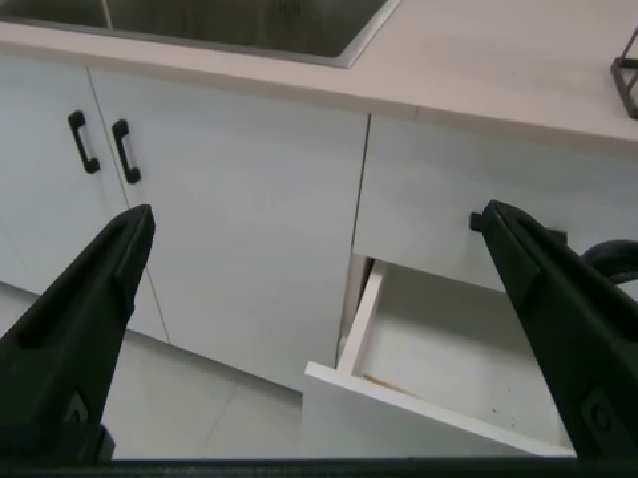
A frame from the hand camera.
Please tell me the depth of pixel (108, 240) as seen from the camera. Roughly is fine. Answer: 0.11 m
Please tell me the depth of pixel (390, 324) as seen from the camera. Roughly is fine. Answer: 0.75 m
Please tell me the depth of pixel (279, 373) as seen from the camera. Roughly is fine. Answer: 0.89 m
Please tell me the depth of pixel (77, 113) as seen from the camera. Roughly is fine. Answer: 0.61 m
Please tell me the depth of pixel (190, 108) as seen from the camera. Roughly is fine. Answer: 0.56 m
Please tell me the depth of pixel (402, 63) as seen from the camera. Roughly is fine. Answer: 0.55 m
